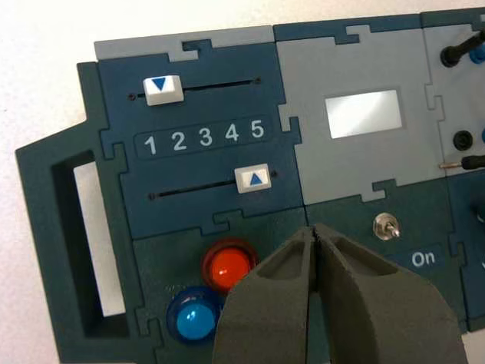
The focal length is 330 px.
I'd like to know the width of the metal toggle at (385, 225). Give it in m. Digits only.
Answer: 0.017
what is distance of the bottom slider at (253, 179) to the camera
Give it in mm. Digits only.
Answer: 179
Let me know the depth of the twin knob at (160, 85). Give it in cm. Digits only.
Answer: 16.8
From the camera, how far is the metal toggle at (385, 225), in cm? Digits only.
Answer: 20.9
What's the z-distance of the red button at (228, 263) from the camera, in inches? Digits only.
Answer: 7.2
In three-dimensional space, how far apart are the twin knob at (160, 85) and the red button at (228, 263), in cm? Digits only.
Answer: 10.0
